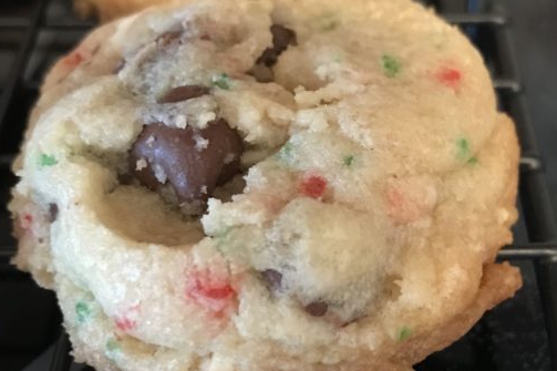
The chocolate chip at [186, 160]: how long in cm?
About 1.2 cm.
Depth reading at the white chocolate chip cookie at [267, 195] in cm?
About 14.4 cm.
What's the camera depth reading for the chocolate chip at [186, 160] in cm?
About 14.7 cm.
